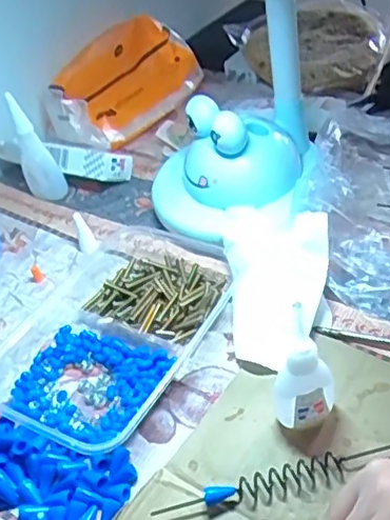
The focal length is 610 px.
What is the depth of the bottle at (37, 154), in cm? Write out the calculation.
Opposite edges: (5, 92), (56, 200)
Physical span ≈ 10.3 cm
Span in pixels = sqrt((56 - 5)^2 + (200 - 92)^2) = 119 px
Distance from the camera = focal length * physical span / span in pixels = 610 * 10.3 / 119 = 52.8 cm
